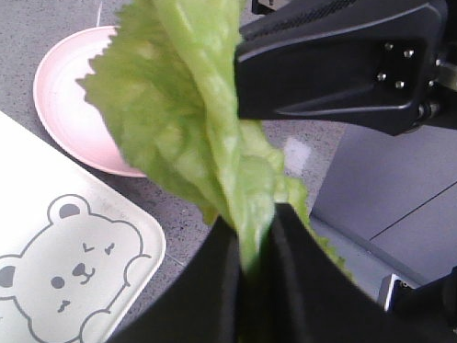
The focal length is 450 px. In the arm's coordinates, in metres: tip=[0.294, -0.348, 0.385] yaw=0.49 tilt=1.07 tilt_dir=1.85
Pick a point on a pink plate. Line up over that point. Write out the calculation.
Pink plate: at (74, 124)
Where the gripper would land: below the picture
Offset right in the picture ≈ -0.067 m
Offset up in the picture ≈ 0.224 m
Picture right, in the arm's axes = (cos(yaw), sin(yaw)) = (cos(0.49), sin(0.49)) = (0.882, 0.471)
Picture up, in the arm's axes = (-sin(yaw), cos(yaw)) = (-0.471, 0.882)
Move = offset right × picture right + offset up × picture up = -0.067 × (0.882, 0.471) + 0.224 × (-0.471, 0.882) = (-0.165, 0.166) m
Goal = tip + move = (0.294, -0.348) + (-0.165, 0.166) = (0.129, -0.182) m
Distance to move = √((-0.165)² + 0.166²) = 0.234 m
Lined up already (within 0.02 m)? 0.234 ≥ 0.02, so no
